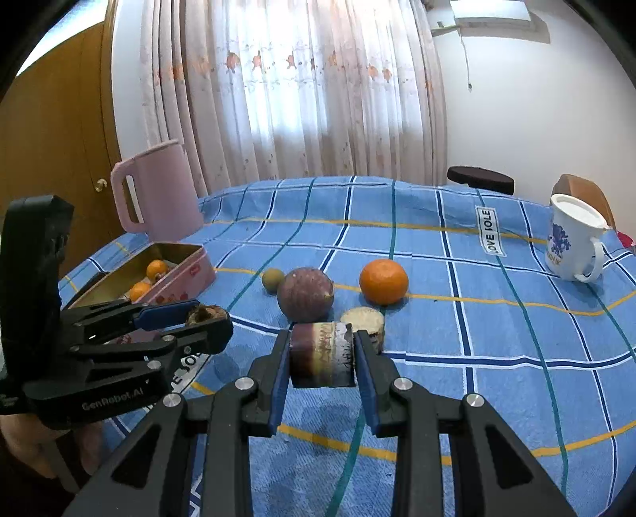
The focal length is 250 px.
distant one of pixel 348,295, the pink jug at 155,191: the pink jug at 155,191
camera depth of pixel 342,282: 0.265 m
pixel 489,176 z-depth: 1.504 m
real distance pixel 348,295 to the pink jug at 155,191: 0.439 m
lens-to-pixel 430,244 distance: 0.312 m
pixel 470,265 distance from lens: 0.261 m
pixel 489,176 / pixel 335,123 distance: 1.294 m
